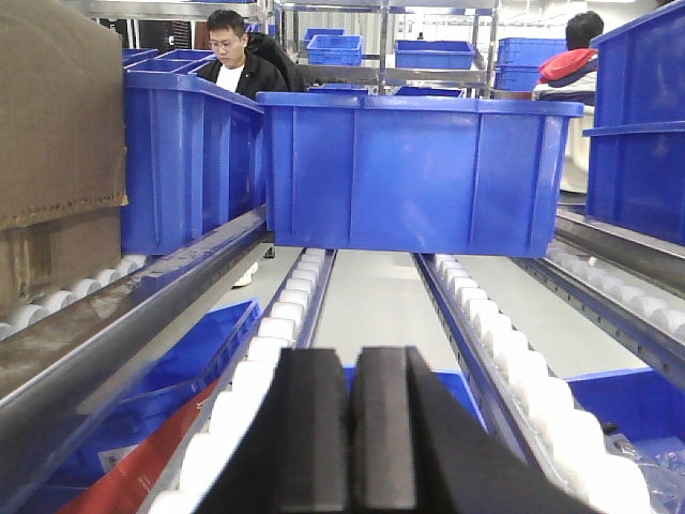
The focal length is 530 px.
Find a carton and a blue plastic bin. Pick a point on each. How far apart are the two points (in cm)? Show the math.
Carton: at (54, 140), depth ≈ 36.5 cm
Blue plastic bin: at (417, 165), depth ≈ 60.2 cm
Difference in the image plane ≈ 28.4 cm
Depth difference = 60.2 − 36.5 = 23.7 cm
Distance = √(difference in the image plane² + depth difference²) = √(28.4² + 23.7²) = 37.0 cm
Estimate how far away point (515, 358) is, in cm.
33.7
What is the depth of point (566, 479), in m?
0.240
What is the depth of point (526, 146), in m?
0.584
